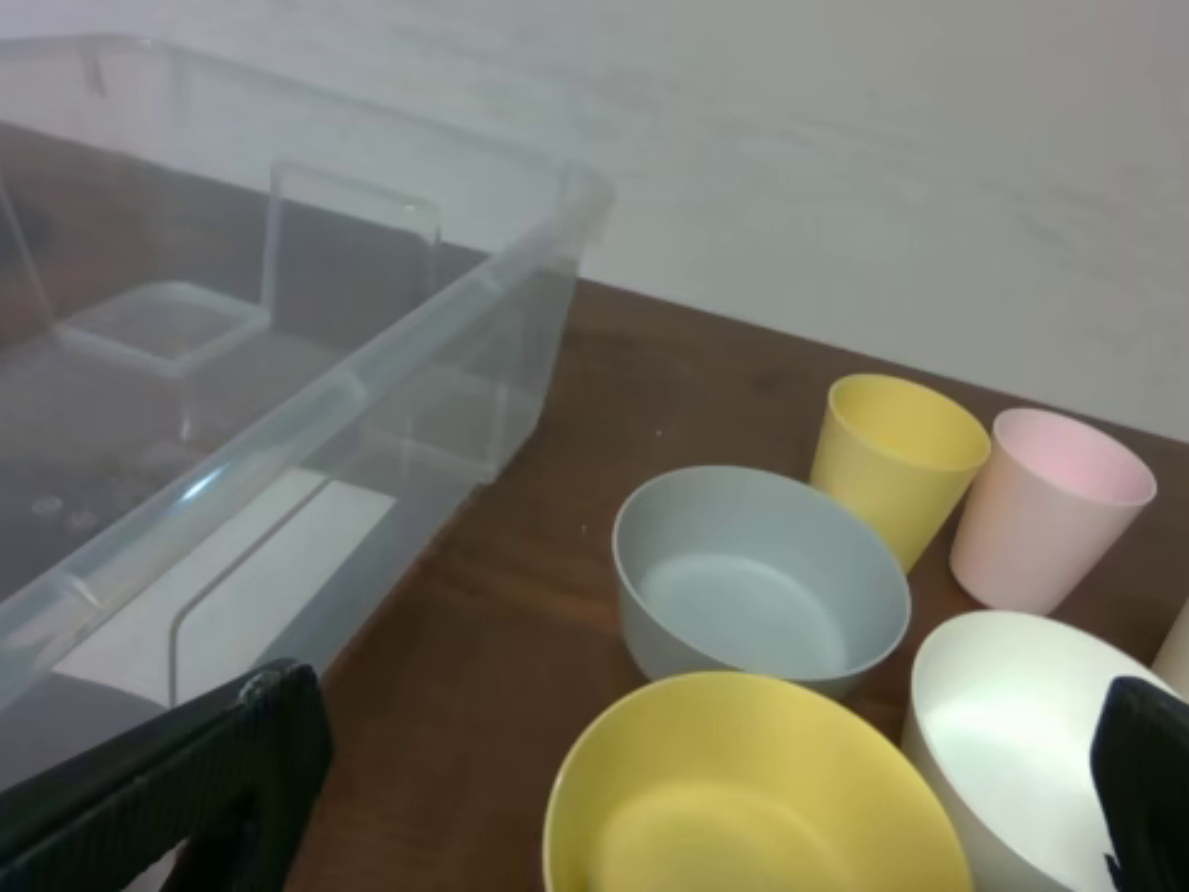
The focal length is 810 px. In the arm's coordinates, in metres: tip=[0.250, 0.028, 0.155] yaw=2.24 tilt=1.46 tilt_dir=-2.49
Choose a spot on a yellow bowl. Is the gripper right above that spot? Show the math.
Yellow bowl: pixel (731, 789)
Going straight down, the gripper lands: below the picture
Gap right in the picture ~ 0.039 m
Gap up in the picture ~ 0.111 m
Picture right, in the arm's axes = (cos(yaw), sin(yaw)) = (cos(2.24), sin(2.24)) = (-0.620, 0.784)
Picture up, in the arm's axes = (-sin(yaw), cos(yaw)) = (-0.784, -0.620)
Move = gap right * picture right + gap up * picture up = 0.039 * (-0.620, 0.784) + 0.111 * (-0.784, -0.620) = (-0.111, -0.038) m
New position = tip + move = (0.250, 0.028) + (-0.111, -0.038) = (0.139, -0.010) m
Distance to move = sqrt((-0.111)**2 + (-0.038)**2) = 0.117 m
Lined up (within 0.02 m)? 0.117 >= 0.02, so no
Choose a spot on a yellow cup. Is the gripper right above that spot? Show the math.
Yellow cup: pixel (935, 437)
Going straight down, the gripper lands: below the picture
Gap right in the picture ~ 0.130 m
Gap up in the picture ~ 0.274 m
Picture right, in the arm's axes = (cos(yaw), sin(yaw)) = (cos(2.24), sin(2.24)) = (-0.620, 0.784)
Picture up, in the arm's axes = (-sin(yaw), cos(yaw)) = (-0.784, -0.620)
Move = gap right * picture right + gap up * picture up = 0.130 * (-0.620, 0.784) + 0.274 * (-0.784, -0.620) = (-0.295, -0.068) m
New position = tip + move = (0.250, 0.028) + (-0.295, -0.068) = (-0.045, -0.040) m
Distance to move = sqrt((-0.295)**2 + (-0.068)**2) = 0.303 m
Lined up (within 0.02 m)? 0.303 >= 0.02, so no
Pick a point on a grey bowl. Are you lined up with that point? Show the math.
Grey bowl: pixel (759, 573)
Going straight down, the gripper lands: below the picture
Gap right in the picture ~ 0.054 m
Gap up in the picture ~ 0.225 m
Picture right, in the arm's axes = (cos(yaw), sin(yaw)) = (cos(2.24), sin(2.24)) = (-0.620, 0.784)
Picture up, in the arm's axes = (-sin(yaw), cos(yaw)) = (-0.784, -0.620)
Move = gap right * picture right + gap up * picture up = 0.054 * (-0.620, 0.784) + 0.225 * (-0.784, -0.620) = (-0.210, -0.097) m
New position = tip + move = (0.250, 0.028) + (-0.210, -0.097) = (0.040, -0.069) m
Distance to move = sqrt((-0.210)**2 + (-0.097)**2) = 0.231 m
Lined up (within 0.02 m)? 0.231 >= 0.02, so no
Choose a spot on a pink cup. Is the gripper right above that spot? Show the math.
Pink cup: pixel (1061, 491)
Going straight down, the gripper lands: below the picture
Gap right in the picture ~ 0.171 m
Gap up in the picture ~ 0.222 m
Picture right, in the arm's axes = (cos(yaw), sin(yaw)) = (cos(2.24), sin(2.24)) = (-0.620, 0.784)
Picture up, in the arm's axes = (-sin(yaw), cos(yaw)) = (-0.784, -0.620)
Move = gap right * picture right + gap up * picture up = 0.171 * (-0.620, 0.784) + 0.222 * (-0.784, -0.620) = (-0.280, -0.004) m
New position = tip + move = (0.250, 0.028) + (-0.280, -0.004) = (-0.030, 0.024) m
Distance to move = sqrt((-0.280)**2 + (-0.004)**2) = 0.280 m
Lined up (within 0.02 m)? 0.280 >= 0.02, so no
